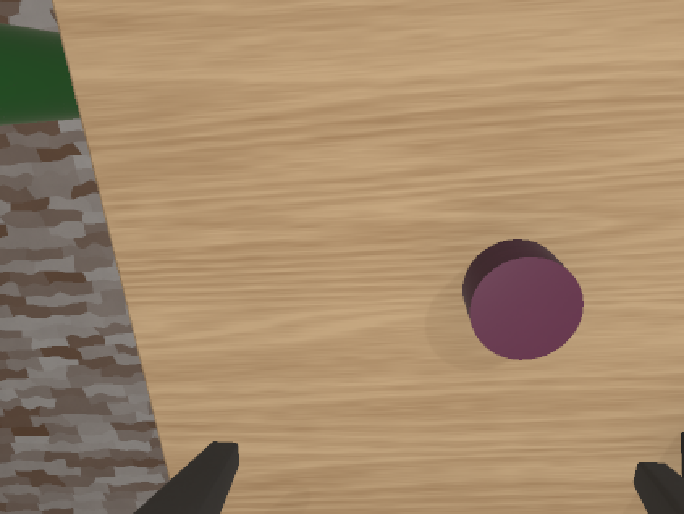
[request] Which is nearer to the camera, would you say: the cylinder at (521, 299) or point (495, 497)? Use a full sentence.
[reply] Between the cylinder at (521, 299) and point (495, 497), the lens is nearest to the cylinder at (521, 299).
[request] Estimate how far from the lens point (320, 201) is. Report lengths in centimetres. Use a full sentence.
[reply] Relative to the camera, point (320, 201) sits at a depth of 26.2 centimetres.
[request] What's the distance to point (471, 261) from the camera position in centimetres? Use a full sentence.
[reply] The distance from the camera to point (471, 261) is 26.3 centimetres.
